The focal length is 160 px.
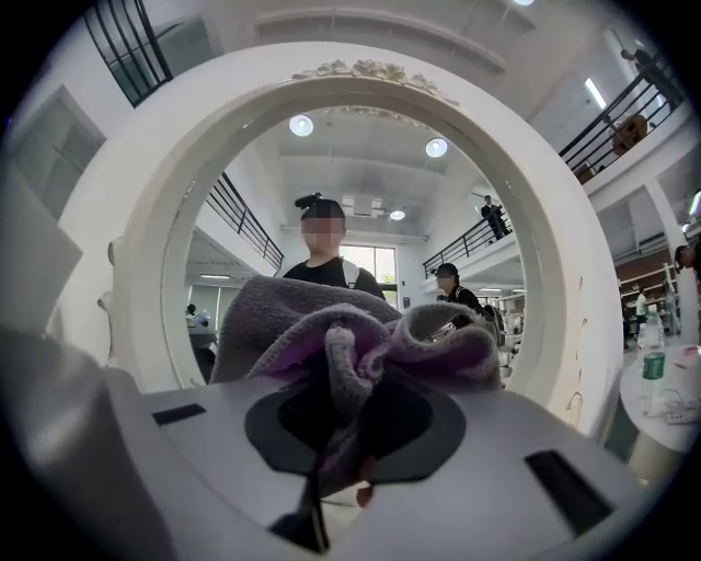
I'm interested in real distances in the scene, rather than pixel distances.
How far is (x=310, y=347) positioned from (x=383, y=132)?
16.141ft

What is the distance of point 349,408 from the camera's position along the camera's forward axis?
3.04 inches

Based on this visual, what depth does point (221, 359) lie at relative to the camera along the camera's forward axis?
8.0 centimetres

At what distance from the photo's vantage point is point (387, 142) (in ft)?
11.714

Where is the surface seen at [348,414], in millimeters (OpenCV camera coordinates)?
(-3, 78, 79)

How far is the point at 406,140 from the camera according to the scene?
11.336 feet

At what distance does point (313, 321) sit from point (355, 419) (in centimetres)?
6.4

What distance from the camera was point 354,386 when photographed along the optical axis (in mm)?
73

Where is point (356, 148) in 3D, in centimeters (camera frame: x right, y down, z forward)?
(4.4, -348.1, 374.5)

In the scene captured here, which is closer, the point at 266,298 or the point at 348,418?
the point at 348,418

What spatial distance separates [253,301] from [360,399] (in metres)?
0.088

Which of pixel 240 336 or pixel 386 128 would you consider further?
pixel 386 128

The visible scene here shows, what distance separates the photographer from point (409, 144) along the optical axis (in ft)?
11.593

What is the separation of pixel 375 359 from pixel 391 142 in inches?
200.44

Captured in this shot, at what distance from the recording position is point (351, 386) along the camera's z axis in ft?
0.241

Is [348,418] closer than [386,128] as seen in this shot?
Yes

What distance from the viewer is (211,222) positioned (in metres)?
2.371
